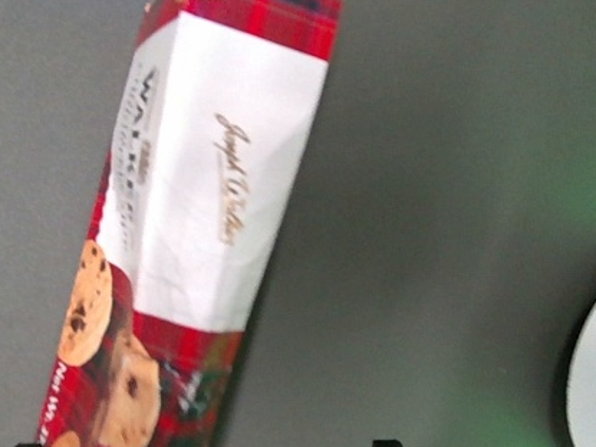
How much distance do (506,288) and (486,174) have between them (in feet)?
0.187

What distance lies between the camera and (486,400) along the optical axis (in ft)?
0.929

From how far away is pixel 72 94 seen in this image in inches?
7.87

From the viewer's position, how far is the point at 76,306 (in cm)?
19.9

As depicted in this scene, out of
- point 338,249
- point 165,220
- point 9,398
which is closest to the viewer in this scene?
point 165,220

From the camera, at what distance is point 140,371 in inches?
5.23

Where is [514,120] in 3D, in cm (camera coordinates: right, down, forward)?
(9.9, -4.7, 27.0)

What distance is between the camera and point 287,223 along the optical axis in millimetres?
235

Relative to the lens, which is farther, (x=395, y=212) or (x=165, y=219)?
(x=395, y=212)

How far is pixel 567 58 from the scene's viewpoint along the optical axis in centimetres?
27.7

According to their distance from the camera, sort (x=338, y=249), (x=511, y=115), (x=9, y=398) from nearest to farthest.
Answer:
(x=9, y=398)
(x=338, y=249)
(x=511, y=115)

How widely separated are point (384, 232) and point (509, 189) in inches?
2.66

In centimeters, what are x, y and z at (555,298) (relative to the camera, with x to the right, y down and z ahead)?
(12.9, 3.8, 29.1)

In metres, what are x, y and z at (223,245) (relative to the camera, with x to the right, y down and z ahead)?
(-0.018, 0.005, 0.132)

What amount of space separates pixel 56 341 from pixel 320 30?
0.493 feet

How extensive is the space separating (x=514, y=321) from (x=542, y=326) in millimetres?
18

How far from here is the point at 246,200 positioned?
0.440ft

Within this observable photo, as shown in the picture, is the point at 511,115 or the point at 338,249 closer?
the point at 338,249

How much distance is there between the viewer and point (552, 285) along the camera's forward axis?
289mm

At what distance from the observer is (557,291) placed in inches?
11.46

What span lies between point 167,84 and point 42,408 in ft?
0.478
